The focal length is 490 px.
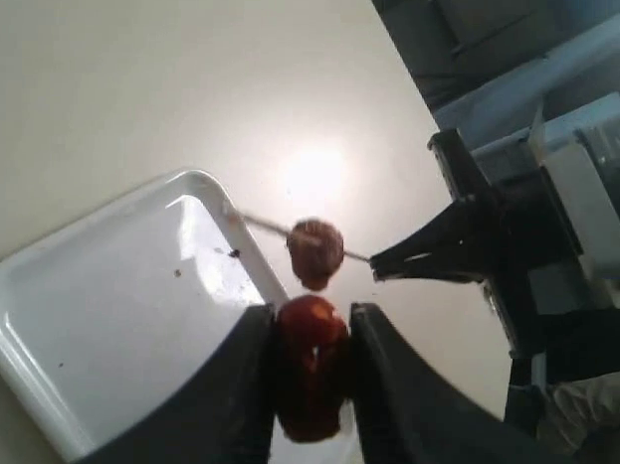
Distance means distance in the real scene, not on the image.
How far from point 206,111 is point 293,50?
20.6 centimetres

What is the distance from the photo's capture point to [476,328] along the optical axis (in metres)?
0.71

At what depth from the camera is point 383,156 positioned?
2.206 ft

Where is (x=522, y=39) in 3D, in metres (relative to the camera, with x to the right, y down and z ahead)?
(1.393, -1.264, 3.192)

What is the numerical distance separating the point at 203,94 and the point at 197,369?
0.768ft

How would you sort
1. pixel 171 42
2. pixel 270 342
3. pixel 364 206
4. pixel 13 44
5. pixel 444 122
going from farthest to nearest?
pixel 444 122 > pixel 364 206 > pixel 171 42 > pixel 13 44 > pixel 270 342

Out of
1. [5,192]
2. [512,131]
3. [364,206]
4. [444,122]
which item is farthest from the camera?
[444,122]

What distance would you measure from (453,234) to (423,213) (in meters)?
0.42

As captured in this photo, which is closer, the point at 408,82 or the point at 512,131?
the point at 408,82

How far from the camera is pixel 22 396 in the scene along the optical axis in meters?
0.24

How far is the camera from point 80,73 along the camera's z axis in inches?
13.18

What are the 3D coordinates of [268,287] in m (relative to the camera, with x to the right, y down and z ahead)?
(-0.034, 0.045, 0.398)

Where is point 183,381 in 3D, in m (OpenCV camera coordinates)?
(-0.080, 0.094, 0.315)

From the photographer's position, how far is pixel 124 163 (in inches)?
13.29

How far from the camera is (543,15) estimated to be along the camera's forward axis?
3100 millimetres

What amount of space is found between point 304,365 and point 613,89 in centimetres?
237.1

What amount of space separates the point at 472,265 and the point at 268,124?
0.876 feet

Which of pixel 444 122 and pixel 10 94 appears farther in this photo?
pixel 444 122

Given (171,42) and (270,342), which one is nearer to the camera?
(270,342)

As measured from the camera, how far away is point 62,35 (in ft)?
1.10

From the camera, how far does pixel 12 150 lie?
281mm

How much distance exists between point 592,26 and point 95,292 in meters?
2.48

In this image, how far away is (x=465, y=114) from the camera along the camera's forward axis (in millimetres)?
2452
